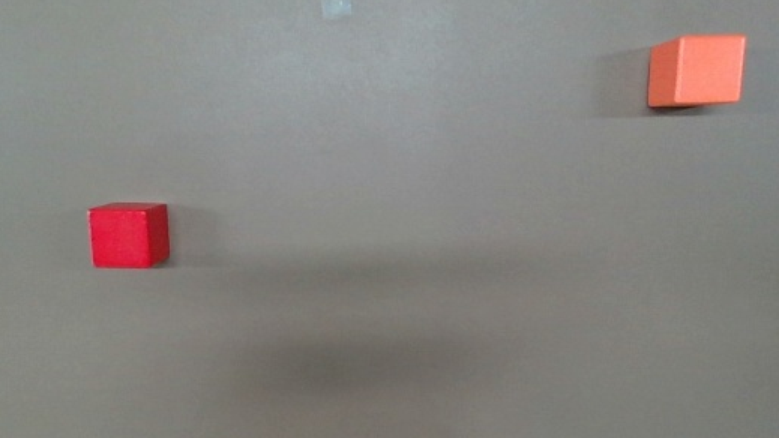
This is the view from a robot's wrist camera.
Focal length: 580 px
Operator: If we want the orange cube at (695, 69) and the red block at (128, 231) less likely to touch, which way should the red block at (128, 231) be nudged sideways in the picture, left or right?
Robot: left
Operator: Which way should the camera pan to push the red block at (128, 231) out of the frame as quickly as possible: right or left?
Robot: right
